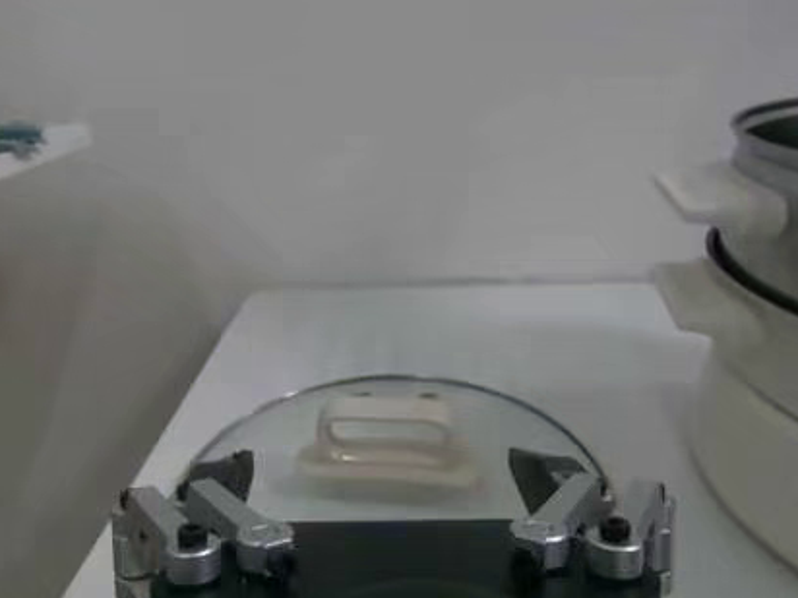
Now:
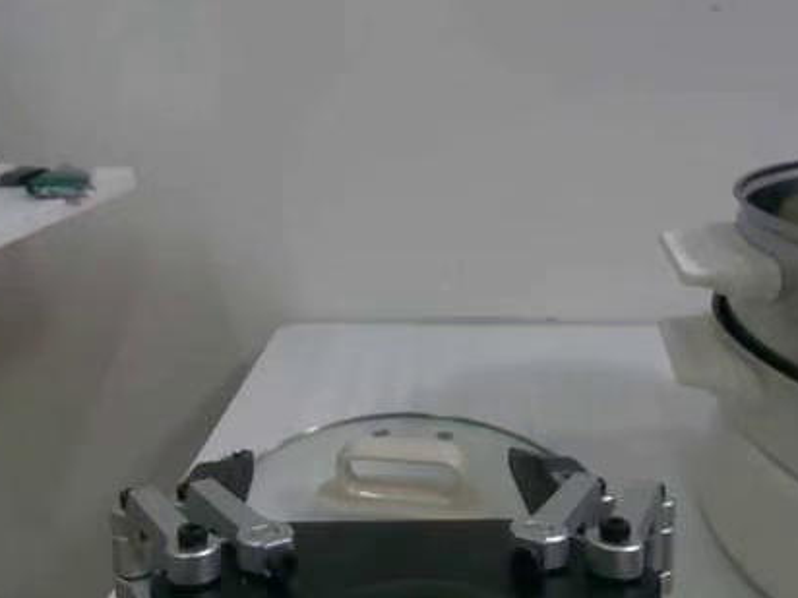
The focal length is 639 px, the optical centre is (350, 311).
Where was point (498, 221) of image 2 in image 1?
[475, 177]
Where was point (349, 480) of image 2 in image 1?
[331, 444]
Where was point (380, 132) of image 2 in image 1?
[351, 85]
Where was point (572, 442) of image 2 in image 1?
[563, 400]
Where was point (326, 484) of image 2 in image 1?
[307, 449]
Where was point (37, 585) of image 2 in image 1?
[4, 570]
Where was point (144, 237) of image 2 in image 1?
[103, 201]
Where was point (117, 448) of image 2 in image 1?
[83, 424]
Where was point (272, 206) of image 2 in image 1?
[238, 165]
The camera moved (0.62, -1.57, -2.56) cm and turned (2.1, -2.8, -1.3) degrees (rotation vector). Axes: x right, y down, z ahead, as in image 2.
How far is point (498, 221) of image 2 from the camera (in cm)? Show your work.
Same point in image 1: (475, 177)
Lens distortion: small
With the camera's turn undone = (475, 177) rotated by (-2.1, 2.8, 1.3) degrees = (510, 203)
Parallax in y = 203 - 221 = -18 px
Pixels from centre = 203 - 311 = -108 px
Depth = (focal length × move down - pixels from centre × move ahead) / parallax = (639 × (-1.57) - (-108) × (-2.56)) / (-18) = (-1003.23 - 276.48) / (-18) = -1279.71 / (-18) = 71.1 cm
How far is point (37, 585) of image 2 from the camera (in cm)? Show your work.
Same point in image 1: (4, 570)
Lens distortion: small
With the camera's turn undone = (4, 570) rotated by (-2.1, 2.8, 1.3) degrees = (33, 583)
Parallax in x = 33 - 37 = -4 px, too small to triangulate
Depth by eye ≈ 102.9 cm
